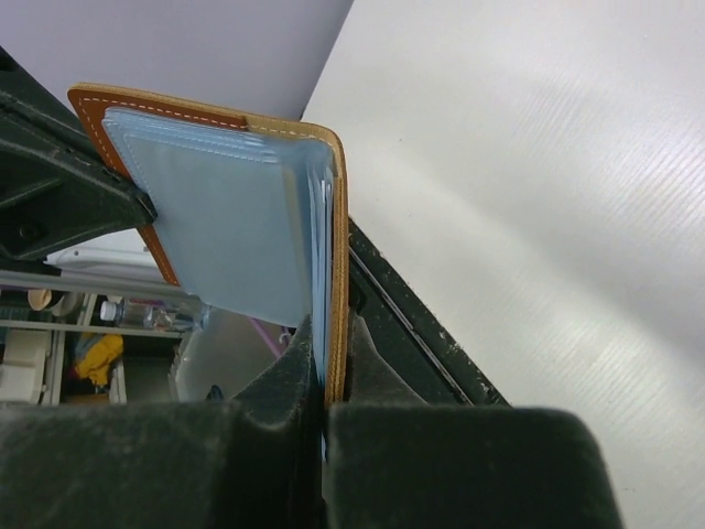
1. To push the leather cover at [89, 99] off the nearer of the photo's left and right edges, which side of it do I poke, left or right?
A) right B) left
A)
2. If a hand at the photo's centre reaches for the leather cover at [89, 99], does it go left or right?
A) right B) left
B)
